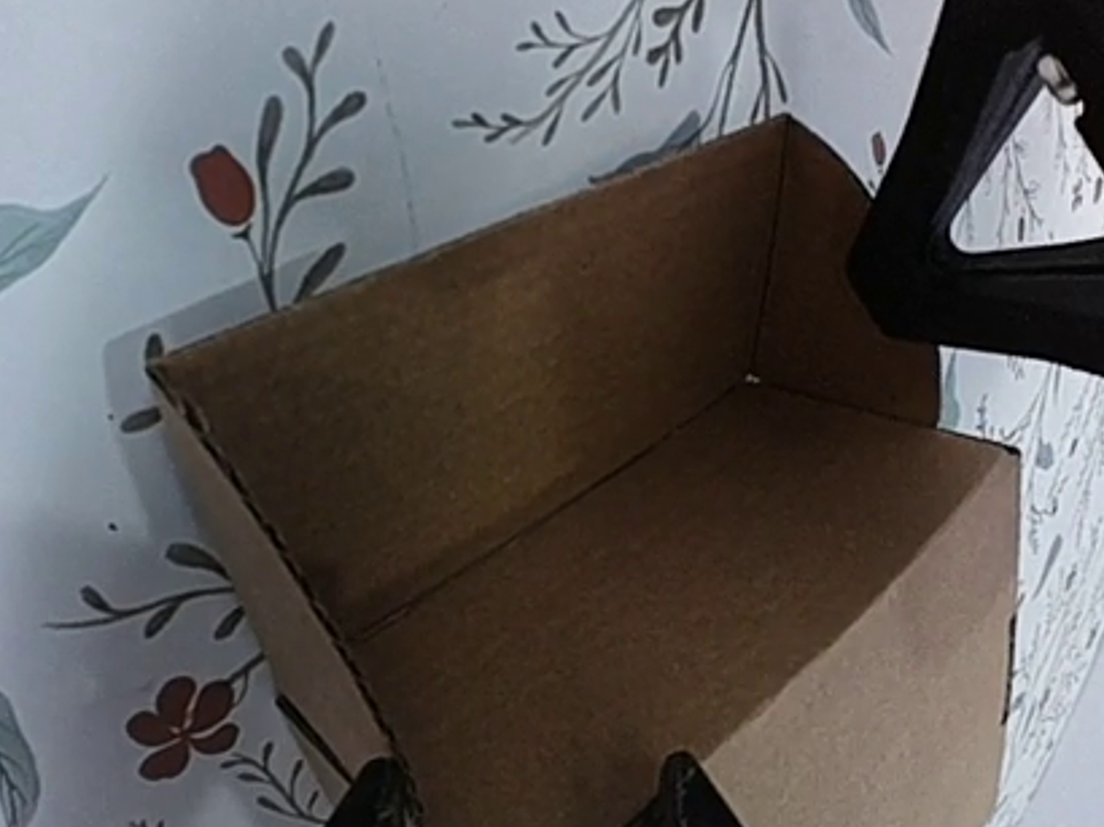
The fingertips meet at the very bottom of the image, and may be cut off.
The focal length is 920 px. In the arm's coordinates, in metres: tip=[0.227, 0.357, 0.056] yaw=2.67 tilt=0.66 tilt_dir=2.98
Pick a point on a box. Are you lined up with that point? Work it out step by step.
Box: at (580, 497)
Going straight down, the gripper lands at: (480, 756)
Error right in the image ≈ 0.040 m
Error up in the image ≈ 0.012 m
Image right, in the arm's axes = (cos(yaw), sin(yaw)) = (cos(2.67), sin(2.67)) = (-0.891, 0.454)
Image up, in the arm's axes = (-sin(yaw), cos(yaw)) = (-0.454, -0.891)
Move = error right * image right + error up * image up = 0.040 * (-0.891, 0.454) + 0.012 * (-0.454, -0.891) = (-0.041, 0.007) m
New position = tip + move = (0.227, 0.357) + (-0.041, 0.007) = (0.186, 0.364) m
Length of the move = sqrt((-0.041)^2 + 0.007^2) = 0.042 m
Lined up (within 0.02 m)? 0.042 >= 0.02, so no
